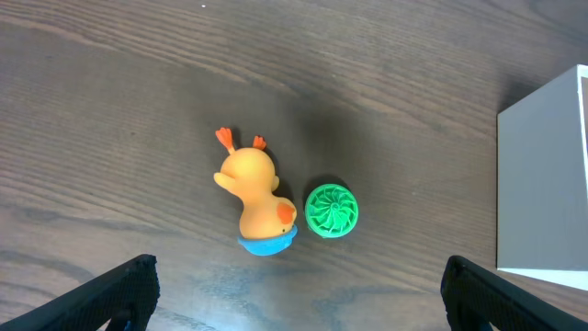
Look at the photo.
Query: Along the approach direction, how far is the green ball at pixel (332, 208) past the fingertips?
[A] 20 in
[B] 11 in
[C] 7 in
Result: [C]
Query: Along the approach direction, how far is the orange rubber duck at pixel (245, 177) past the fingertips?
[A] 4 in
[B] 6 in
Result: [B]
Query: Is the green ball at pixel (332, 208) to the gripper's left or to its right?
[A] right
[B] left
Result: [A]
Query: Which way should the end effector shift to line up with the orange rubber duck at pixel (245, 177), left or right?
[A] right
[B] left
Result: [B]
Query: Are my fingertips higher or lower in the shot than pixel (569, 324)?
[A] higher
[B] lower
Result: [A]
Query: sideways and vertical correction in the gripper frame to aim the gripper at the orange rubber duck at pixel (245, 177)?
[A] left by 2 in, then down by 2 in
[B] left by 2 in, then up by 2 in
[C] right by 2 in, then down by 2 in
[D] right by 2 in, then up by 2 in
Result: [A]
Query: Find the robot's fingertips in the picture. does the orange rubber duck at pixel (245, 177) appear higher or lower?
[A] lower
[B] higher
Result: [B]
